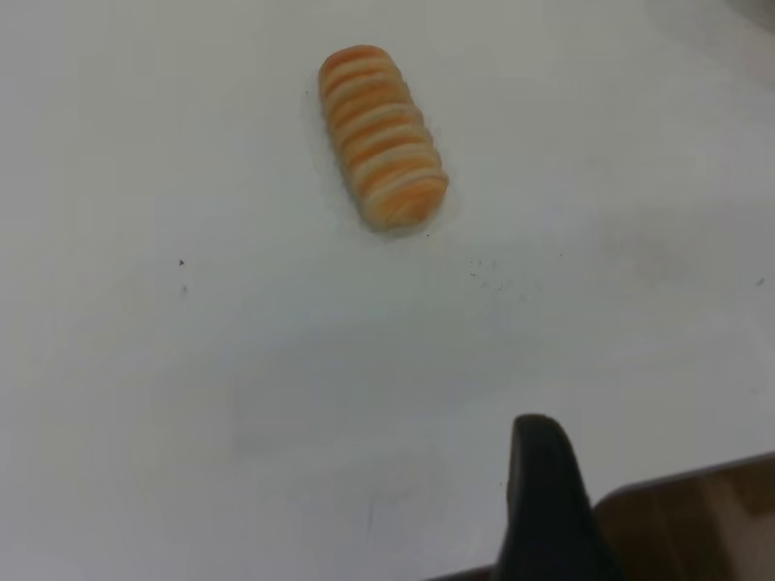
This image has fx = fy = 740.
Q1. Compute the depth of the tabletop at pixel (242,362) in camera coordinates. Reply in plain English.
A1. It's 42.2 centimeters away.

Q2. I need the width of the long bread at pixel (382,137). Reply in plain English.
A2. I'd put it at 5.8 centimeters.

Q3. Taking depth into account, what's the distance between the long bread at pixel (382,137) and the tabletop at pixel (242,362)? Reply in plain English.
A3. 15.7 centimeters or so.

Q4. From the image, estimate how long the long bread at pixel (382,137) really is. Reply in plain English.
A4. It measures roughly 12.4 centimeters.

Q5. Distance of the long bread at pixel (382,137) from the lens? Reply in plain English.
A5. 44.6 centimeters from the camera.

